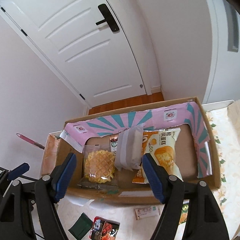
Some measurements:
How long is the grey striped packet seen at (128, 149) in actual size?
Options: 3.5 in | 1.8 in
3.5 in
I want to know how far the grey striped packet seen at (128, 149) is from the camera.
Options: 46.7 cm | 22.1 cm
22.1 cm
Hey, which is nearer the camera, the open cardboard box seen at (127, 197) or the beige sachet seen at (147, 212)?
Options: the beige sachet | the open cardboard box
the open cardboard box
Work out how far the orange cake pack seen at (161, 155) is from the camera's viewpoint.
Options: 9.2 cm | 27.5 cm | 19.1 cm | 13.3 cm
19.1 cm
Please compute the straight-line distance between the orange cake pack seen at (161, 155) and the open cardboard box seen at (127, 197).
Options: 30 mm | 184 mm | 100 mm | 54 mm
100 mm
